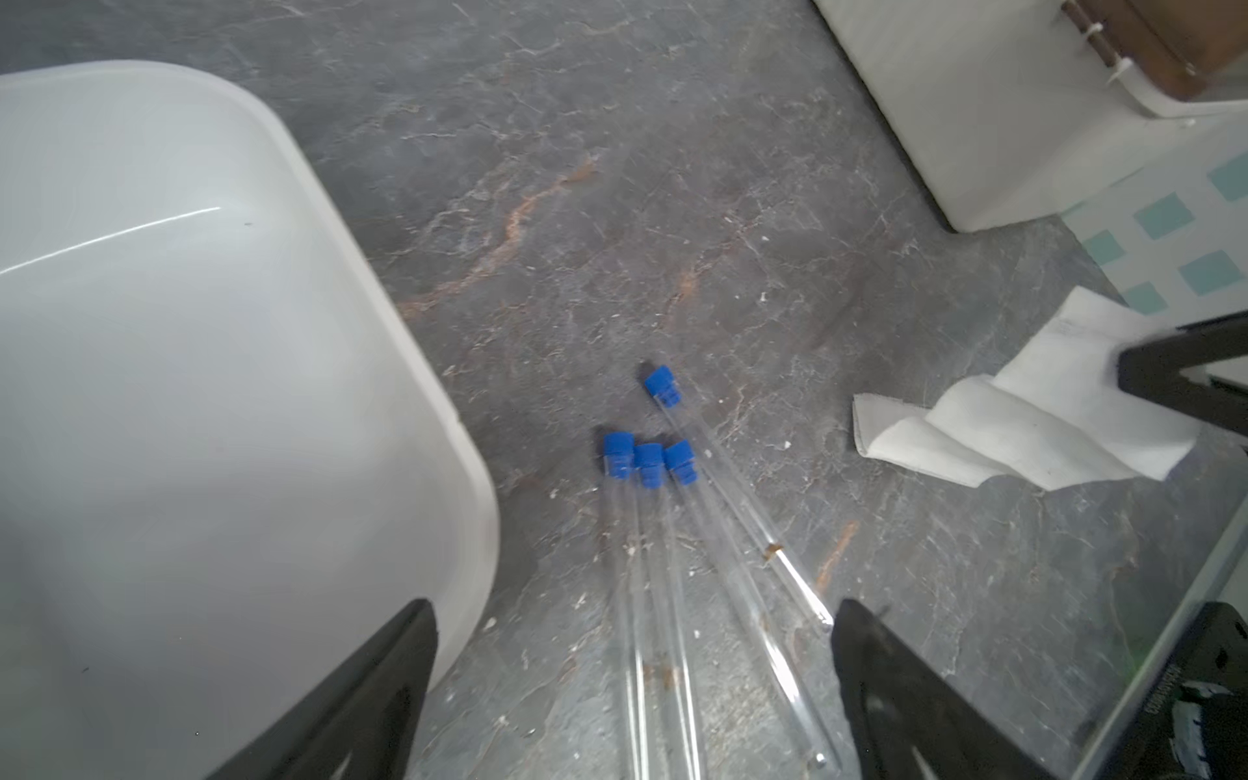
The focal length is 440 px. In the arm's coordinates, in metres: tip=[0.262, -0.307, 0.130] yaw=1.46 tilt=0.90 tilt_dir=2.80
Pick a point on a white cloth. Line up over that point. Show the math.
White cloth: pixel (1046, 424)
Where the gripper would land: (557, 599)
Gap right in the image ≈ 0.199 m
Gap up in the image ≈ 0.066 m
Image right, in the arm's axes = (cos(yaw), sin(yaw)) = (cos(1.46), sin(1.46)) = (0.111, 0.994)
Image up, in the arm's axes = (-sin(yaw), cos(yaw)) = (-0.994, 0.111)
Move = gap right * image right + gap up * image up = 0.199 * (0.111, 0.994) + 0.066 * (-0.994, 0.111) = (-0.044, 0.205) m
New position = tip + move = (0.262, -0.307) + (-0.044, 0.205) = (0.218, -0.102) m
Distance to move = sqrt((-0.044)^2 + 0.205^2) = 0.210 m
Lined up before the move (within 0.02 m)? 0.210 >= 0.02, so no
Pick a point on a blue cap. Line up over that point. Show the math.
Blue cap: pixel (660, 383)
Where the gripper would land: (557, 599)
Gap right in the image ≈ 0.049 m
Gap up in the image ≈ 0.101 m
Image right, in the arm's axes = (cos(yaw), sin(yaw)) = (cos(1.46), sin(1.46)) = (0.111, 0.994)
Image up, in the arm's axes = (-sin(yaw), cos(yaw)) = (-0.994, 0.111)
Move = gap right * image right + gap up * image up = 0.049 * (0.111, 0.994) + 0.101 * (-0.994, 0.111) = (-0.095, 0.060) m
New position = tip + move = (0.262, -0.307) + (-0.095, 0.060) = (0.167, -0.247) m
Distance to move = sqrt((-0.095)^2 + 0.060^2) = 0.112 m
Lined up before the move (within 0.02 m)? 0.112 >= 0.02, so no
